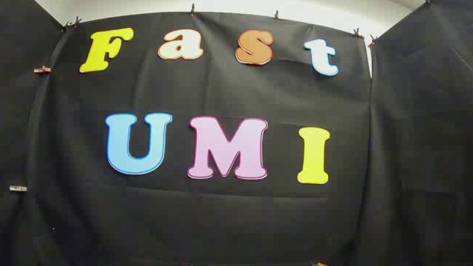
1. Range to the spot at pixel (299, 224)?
approximately 99.5 cm
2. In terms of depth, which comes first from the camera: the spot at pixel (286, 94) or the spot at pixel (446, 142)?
the spot at pixel (446, 142)
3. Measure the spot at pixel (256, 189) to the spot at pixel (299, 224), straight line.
approximately 28.3 cm
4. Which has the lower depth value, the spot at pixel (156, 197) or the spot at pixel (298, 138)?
the spot at pixel (156, 197)
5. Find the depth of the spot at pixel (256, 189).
approximately 101.2 cm
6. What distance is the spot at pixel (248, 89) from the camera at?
approximately 114.4 cm
